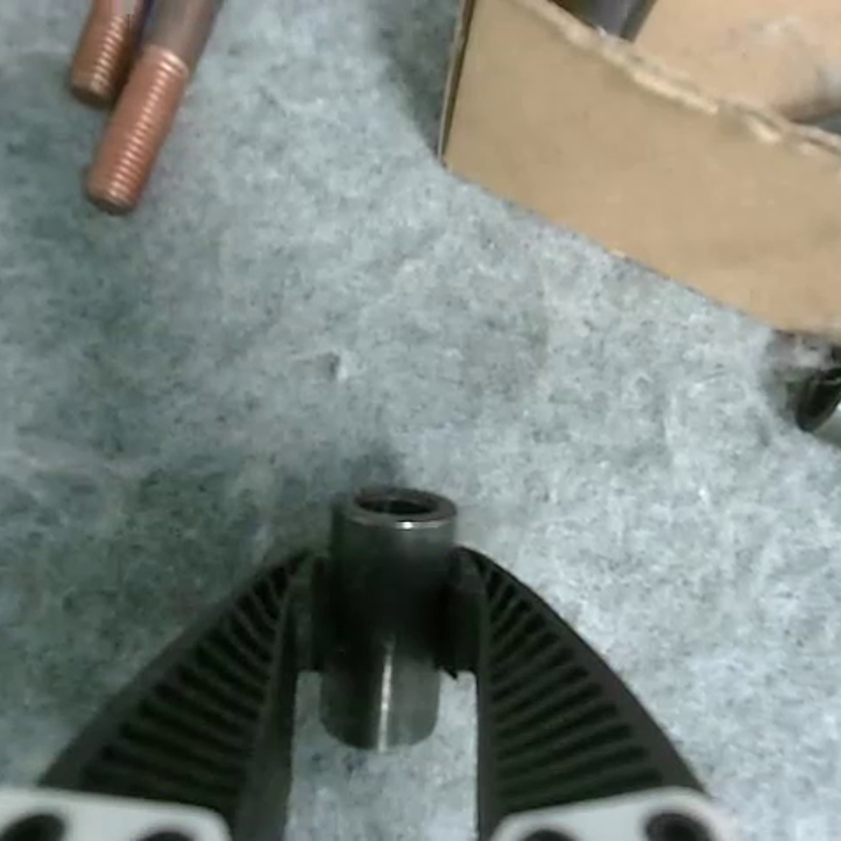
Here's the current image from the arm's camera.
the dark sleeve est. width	1.9 cm
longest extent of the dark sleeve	3.8 cm
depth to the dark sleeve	11.1 cm
